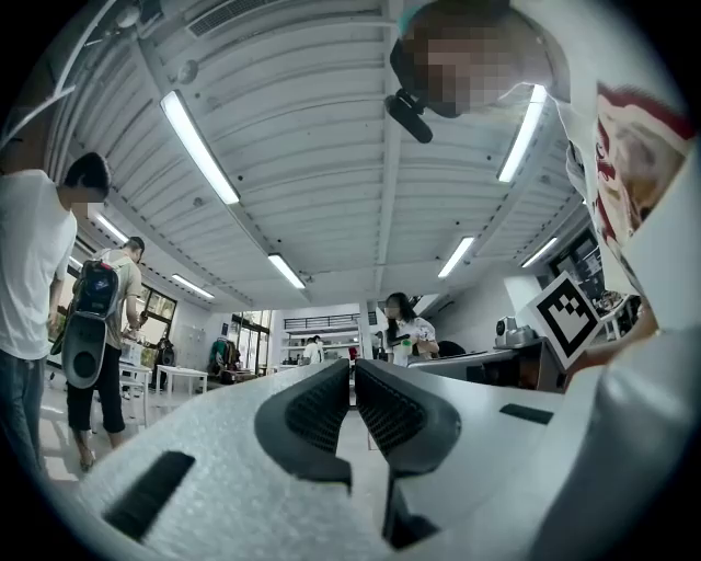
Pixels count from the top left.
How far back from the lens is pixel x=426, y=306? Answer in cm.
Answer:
547.6 centimeters
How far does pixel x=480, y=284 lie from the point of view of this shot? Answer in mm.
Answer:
4241 millimeters
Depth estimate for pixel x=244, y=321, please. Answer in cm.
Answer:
564.5 centimeters
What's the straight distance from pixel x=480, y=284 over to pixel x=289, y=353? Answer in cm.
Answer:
573.8 centimeters
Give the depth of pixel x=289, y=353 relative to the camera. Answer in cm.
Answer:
388.4 centimeters
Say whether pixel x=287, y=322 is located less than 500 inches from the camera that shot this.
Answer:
Yes
